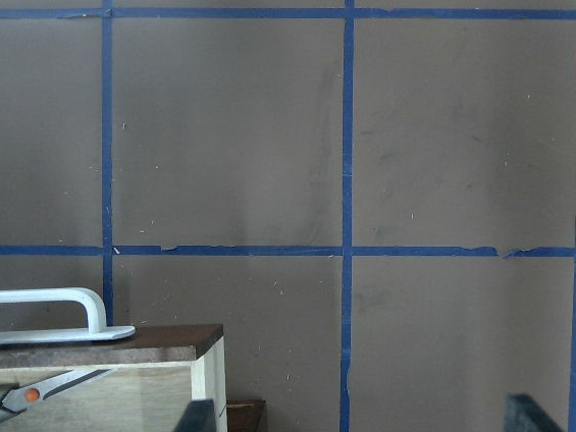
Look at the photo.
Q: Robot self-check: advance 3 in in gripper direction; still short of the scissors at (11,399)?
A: Yes.
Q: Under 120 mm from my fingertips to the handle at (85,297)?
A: No.
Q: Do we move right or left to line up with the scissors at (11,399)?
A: Left.
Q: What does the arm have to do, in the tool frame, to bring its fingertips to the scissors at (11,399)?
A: 9.7 in left; 3.3 in down; 7.3 in forward.
